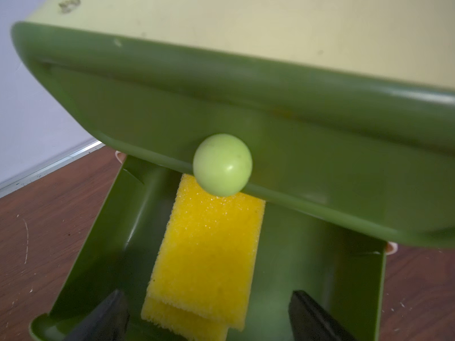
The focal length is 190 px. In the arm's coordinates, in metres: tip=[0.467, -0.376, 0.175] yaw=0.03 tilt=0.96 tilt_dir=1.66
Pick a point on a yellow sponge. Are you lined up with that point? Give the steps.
Yellow sponge: pixel (203, 269)
Spot straight below the gripper: (210, 293)
Offset right in the image: about -0.005 m
Offset up in the image: about 0.014 m
Image right, in the arm's axes = (cos(yaw), sin(yaw)) = (cos(0.03), sin(0.03)) = (1.000, 0.030)
Image up, in the arm's axes = (-sin(yaw), cos(yaw)) = (-0.030, 1.000)
Move = offset right * image right + offset up * image up = -0.005 * (1.000, 0.030) + 0.014 * (-0.030, 1.000) = (-0.005, 0.014) m
Target = tip + move = (0.467, -0.376) + (-0.005, 0.014) = (0.462, -0.362) m
Length of the move = sqrt((-0.005)^2 + 0.014^2) = 0.015 m
Lined up (within 0.02 m)? 0.015 < 0.02, so yes
